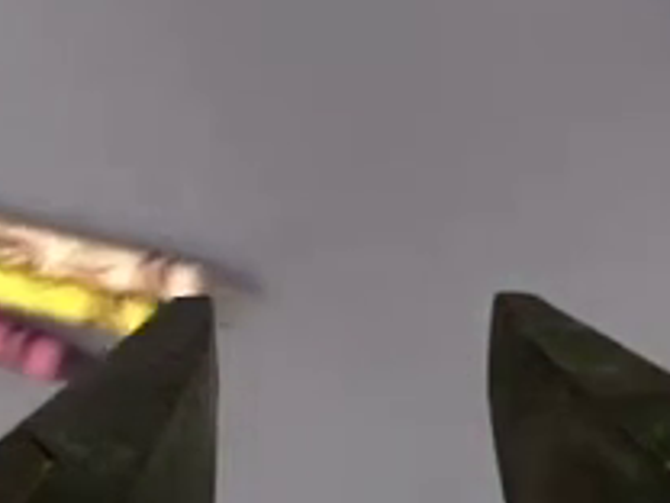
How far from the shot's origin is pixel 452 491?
0.772 feet

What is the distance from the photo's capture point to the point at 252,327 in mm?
221

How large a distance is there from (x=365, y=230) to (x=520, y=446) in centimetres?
11.9

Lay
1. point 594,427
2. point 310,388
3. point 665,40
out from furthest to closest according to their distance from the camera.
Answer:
point 310,388 → point 665,40 → point 594,427

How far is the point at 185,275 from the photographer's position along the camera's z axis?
214mm

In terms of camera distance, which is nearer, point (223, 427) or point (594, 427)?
point (594, 427)

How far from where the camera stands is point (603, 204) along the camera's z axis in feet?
0.706

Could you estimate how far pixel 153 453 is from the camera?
7.2 cm

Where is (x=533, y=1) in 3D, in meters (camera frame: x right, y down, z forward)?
(0.037, -0.048, 0.201)

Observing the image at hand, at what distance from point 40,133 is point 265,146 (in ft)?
0.148

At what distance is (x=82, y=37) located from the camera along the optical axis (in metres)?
0.200

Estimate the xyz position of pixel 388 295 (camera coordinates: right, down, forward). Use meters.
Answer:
(0.011, 0.009, 0.220)

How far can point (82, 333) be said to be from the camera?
219mm

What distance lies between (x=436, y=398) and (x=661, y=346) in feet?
0.157

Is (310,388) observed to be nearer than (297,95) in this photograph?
No

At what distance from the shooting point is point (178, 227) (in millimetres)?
214

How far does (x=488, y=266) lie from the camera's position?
0.219 m

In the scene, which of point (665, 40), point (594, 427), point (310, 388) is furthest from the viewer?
point (310, 388)

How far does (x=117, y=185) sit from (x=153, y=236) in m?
0.013

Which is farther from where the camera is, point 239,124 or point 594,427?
point 239,124

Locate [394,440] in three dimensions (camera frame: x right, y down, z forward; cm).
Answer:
(1.2, 4.0, 23.1)

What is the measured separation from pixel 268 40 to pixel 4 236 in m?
0.067
